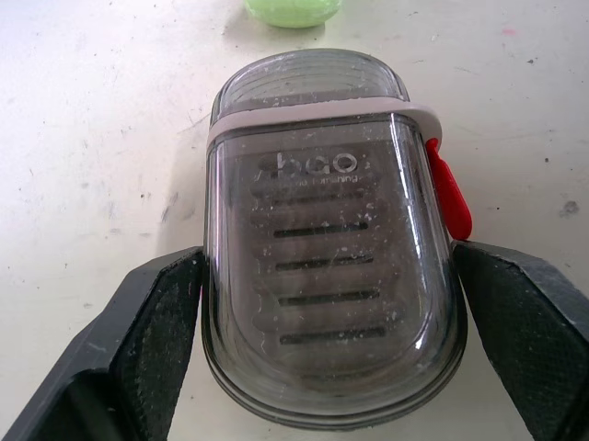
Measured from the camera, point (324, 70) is 120 mm away.
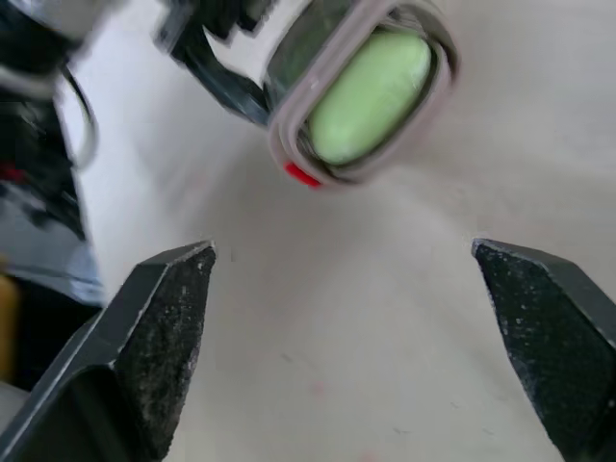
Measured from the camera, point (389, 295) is 157 mm away.
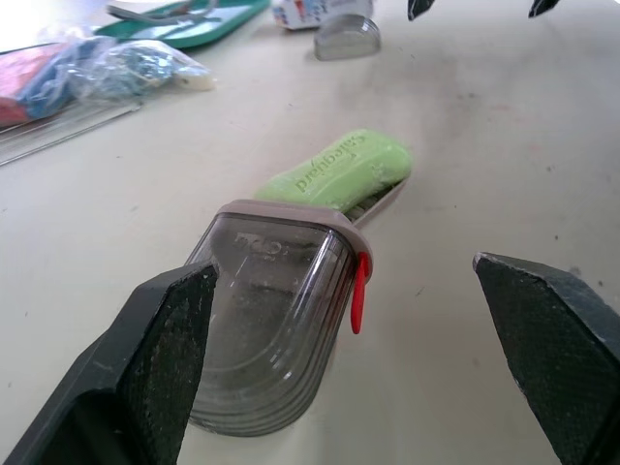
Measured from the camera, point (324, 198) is 189 mm away.
